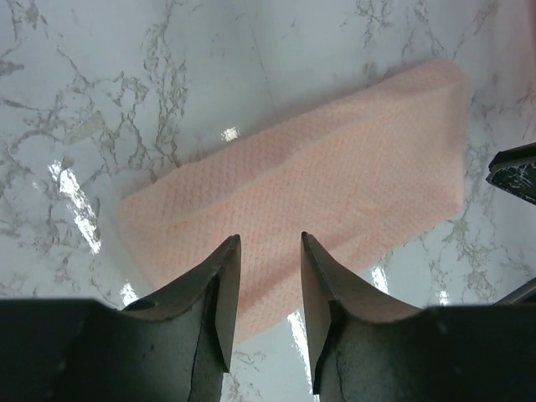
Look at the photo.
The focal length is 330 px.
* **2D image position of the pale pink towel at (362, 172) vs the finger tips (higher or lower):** higher
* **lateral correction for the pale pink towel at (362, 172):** right
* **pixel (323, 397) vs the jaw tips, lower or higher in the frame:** lower
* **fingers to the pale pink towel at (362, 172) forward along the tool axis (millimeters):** 88
